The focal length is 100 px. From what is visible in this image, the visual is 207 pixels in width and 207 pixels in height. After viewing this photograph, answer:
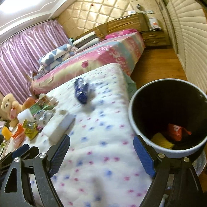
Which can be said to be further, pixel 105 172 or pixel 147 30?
pixel 147 30

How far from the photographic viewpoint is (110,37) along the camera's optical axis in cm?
171.5

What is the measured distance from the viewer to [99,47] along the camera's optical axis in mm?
840

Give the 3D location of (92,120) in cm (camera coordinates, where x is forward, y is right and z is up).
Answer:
(18.9, -2.1, -3.3)

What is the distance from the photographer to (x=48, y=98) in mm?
320

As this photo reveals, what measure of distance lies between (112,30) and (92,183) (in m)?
2.62

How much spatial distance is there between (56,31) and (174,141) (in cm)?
357.2

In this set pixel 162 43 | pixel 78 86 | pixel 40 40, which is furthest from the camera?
pixel 40 40

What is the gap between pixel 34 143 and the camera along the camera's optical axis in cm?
21.3

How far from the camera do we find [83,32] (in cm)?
236.2

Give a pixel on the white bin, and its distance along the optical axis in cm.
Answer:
(130, 114), 17.7 cm

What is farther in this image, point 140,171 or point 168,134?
point 168,134

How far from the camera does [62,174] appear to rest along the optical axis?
120 millimetres

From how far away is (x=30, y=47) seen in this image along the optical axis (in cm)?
172.0

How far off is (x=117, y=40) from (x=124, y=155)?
1214 mm

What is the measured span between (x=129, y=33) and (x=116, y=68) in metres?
1.62

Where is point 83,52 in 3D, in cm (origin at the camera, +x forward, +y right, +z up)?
(109.1, -24.7, 63.6)

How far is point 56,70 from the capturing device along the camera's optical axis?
1.05 metres

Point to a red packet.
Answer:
[176,129]
